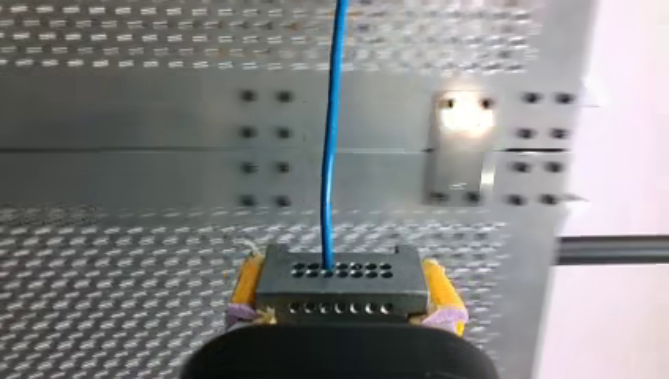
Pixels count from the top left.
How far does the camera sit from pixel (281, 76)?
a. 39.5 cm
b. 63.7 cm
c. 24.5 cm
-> a.
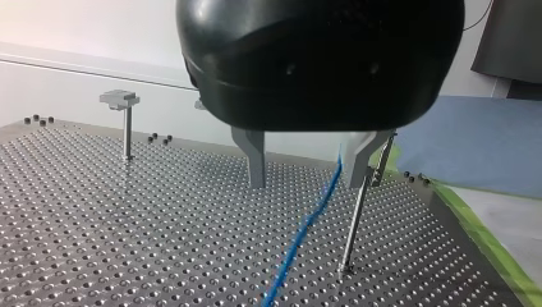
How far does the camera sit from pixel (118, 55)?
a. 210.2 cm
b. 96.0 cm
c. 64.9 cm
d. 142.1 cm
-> d.
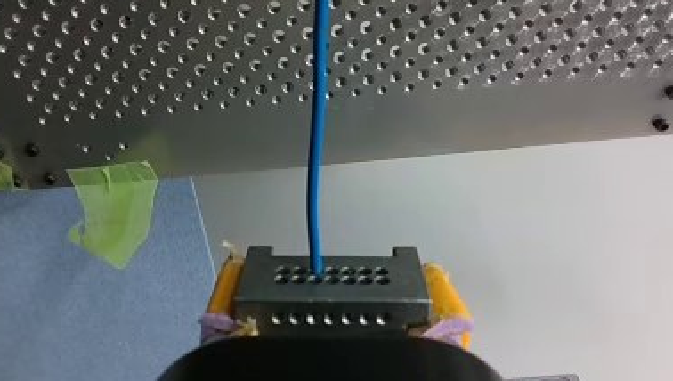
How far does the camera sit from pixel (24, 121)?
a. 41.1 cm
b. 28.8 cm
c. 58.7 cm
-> a.
